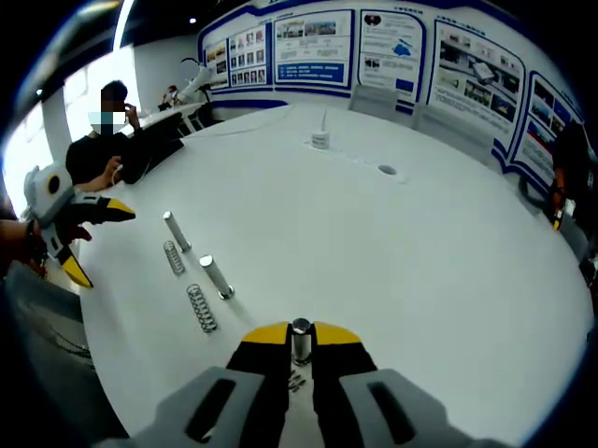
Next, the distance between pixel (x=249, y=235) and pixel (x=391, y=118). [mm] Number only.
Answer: 1824
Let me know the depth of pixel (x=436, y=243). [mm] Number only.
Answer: 235
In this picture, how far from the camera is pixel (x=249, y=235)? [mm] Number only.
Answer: 242
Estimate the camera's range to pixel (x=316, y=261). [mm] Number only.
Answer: 216
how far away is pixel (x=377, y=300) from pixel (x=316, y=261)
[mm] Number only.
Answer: 79
